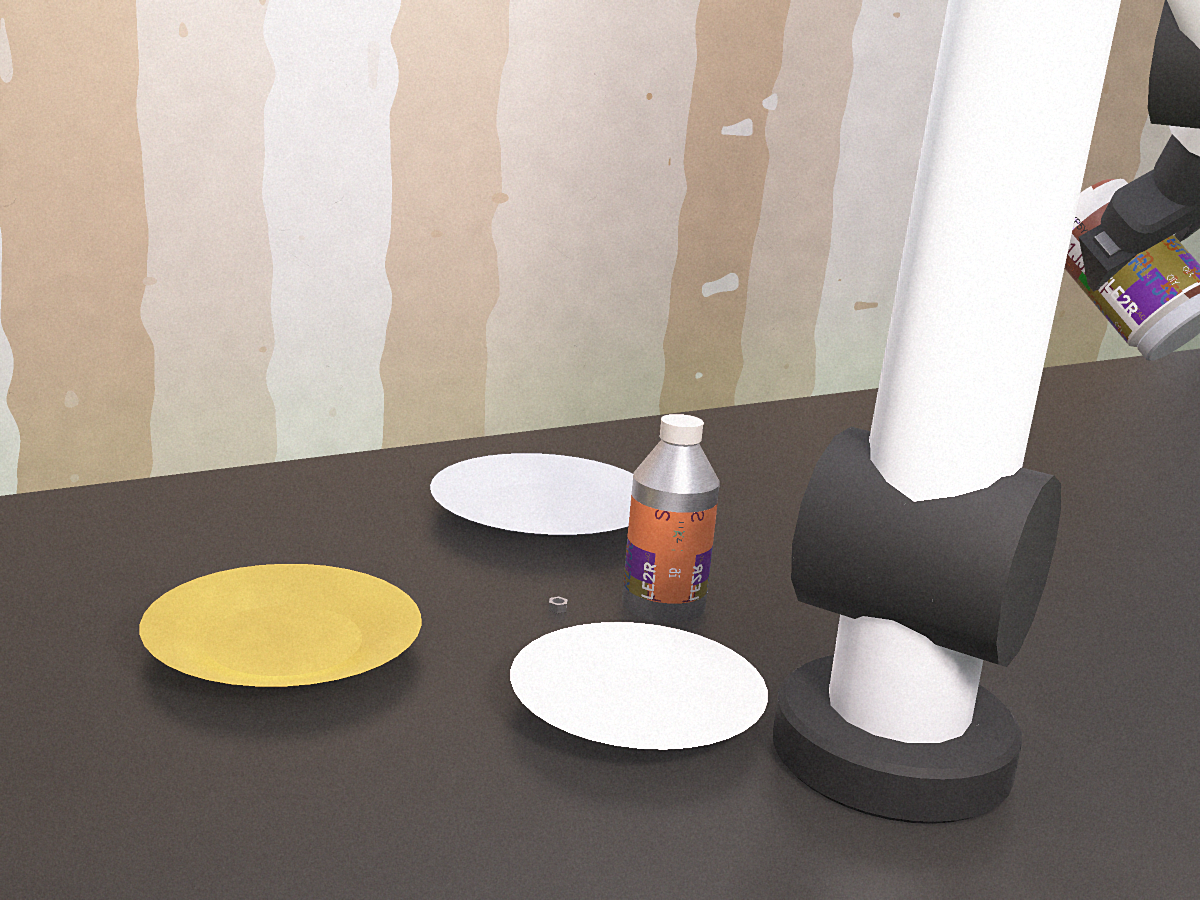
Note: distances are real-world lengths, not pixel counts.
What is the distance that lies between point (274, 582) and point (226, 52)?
1.762 ft

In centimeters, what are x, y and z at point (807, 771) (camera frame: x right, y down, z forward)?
(11.8, 18.3, 74.0)

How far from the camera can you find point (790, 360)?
169.5 cm

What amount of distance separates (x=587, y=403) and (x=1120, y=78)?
978 millimetres

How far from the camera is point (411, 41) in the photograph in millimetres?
1276

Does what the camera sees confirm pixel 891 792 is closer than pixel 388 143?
Yes

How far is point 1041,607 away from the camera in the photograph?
1.013 m

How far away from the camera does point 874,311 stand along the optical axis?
69.05 inches

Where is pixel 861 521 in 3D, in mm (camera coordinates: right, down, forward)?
(142, 39, 704)

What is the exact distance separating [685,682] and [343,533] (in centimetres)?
34.0

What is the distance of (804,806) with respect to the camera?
727mm

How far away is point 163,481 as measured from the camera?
1122 millimetres

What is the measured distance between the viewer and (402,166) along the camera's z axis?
131.1 cm

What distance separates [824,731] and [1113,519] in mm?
605

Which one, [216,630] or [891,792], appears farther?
[216,630]

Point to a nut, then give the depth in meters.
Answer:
(558, 605), 0.934 meters

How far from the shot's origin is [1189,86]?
82.4cm

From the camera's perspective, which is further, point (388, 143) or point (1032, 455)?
point (1032, 455)
